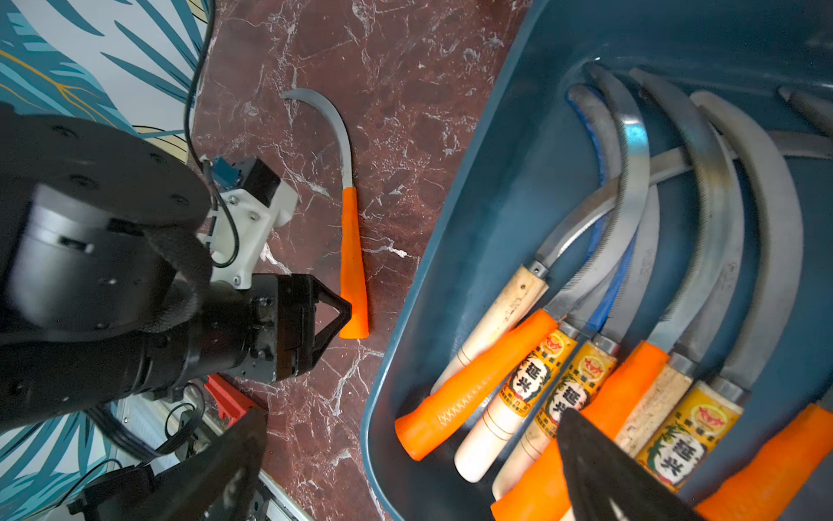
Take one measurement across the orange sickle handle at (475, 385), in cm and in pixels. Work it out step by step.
Actual span ~ 14.5 cm
Edges: (402, 445), (556, 321)
Span in the image = sqrt((556 - 402)**2 + (445 - 321)**2) = 198 px
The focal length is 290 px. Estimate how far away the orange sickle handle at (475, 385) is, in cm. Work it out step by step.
Distance = focal length * actual span / span in the image = 290 * 14.5 / 198 = 21.2 cm
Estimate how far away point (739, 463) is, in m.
0.174
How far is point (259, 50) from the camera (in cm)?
38.8
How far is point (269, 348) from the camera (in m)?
0.191
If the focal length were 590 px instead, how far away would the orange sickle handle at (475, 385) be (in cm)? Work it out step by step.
Distance = focal length * actual span / span in the image = 590 * 14.5 / 198 = 43.2 cm
